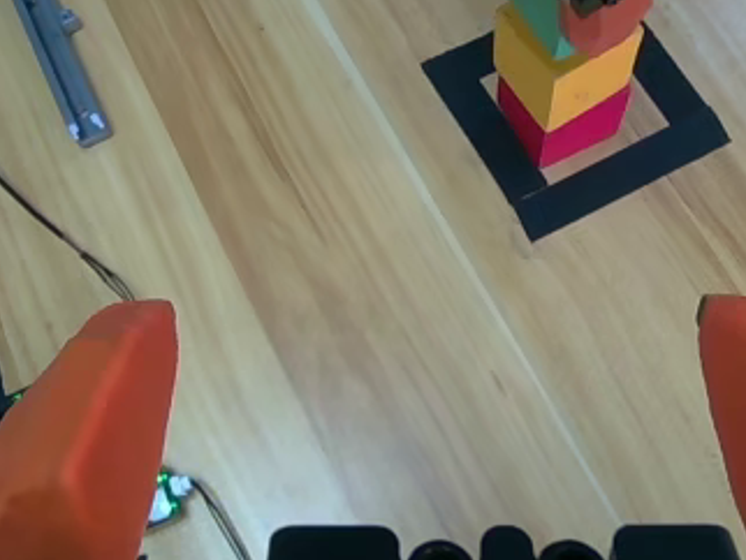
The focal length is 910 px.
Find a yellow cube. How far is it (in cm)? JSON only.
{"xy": [559, 91], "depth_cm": 33.9}
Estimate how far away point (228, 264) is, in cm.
39.8
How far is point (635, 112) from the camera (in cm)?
41.1
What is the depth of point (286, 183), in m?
0.409
